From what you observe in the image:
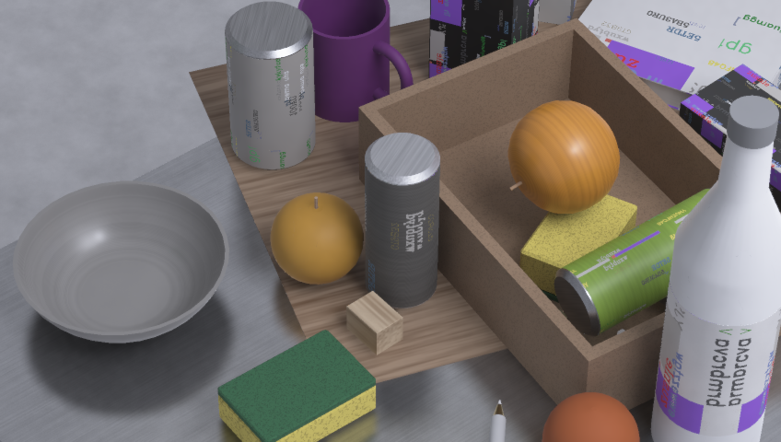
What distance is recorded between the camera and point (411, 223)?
165.0 centimetres

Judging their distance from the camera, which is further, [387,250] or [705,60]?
[705,60]

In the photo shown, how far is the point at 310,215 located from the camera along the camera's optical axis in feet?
5.565

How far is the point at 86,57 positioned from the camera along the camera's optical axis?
3001 mm

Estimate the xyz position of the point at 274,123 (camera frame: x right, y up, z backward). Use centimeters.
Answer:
(-8.8, 7.4, -178.0)

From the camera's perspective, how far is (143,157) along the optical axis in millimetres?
2869

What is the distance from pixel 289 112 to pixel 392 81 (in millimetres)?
145

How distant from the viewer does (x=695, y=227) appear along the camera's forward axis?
58.41 inches

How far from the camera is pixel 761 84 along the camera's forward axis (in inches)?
70.08

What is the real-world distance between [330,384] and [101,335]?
0.165 m

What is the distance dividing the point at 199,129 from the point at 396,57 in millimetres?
1129

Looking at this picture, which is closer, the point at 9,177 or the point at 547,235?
the point at 547,235

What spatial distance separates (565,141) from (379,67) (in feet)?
0.732

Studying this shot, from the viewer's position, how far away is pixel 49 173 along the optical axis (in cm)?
284.9

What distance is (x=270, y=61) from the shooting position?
1.735 meters

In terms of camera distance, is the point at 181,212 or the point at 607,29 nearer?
the point at 181,212

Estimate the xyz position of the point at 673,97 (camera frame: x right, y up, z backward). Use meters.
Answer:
(0.226, 0.099, -1.867)
